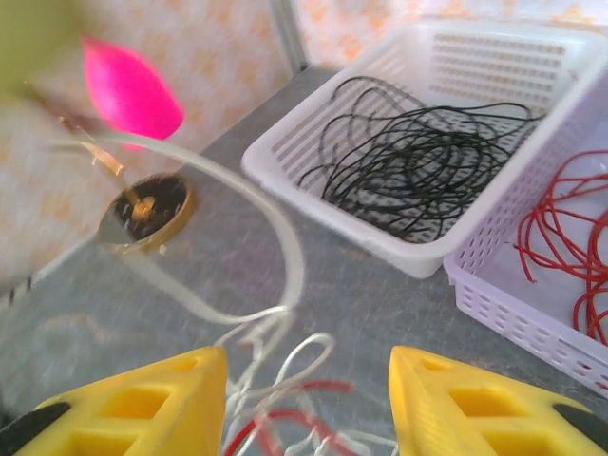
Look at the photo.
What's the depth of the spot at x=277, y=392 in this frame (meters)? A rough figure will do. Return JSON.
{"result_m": 0.35}
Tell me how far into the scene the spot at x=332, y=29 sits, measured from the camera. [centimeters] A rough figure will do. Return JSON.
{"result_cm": 69}
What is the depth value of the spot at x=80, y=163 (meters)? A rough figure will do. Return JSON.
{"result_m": 0.61}
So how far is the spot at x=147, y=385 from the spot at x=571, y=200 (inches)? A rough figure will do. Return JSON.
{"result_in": 17}
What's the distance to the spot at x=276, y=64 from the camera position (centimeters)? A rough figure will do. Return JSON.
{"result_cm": 79}
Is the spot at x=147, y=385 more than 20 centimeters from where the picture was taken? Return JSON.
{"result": false}
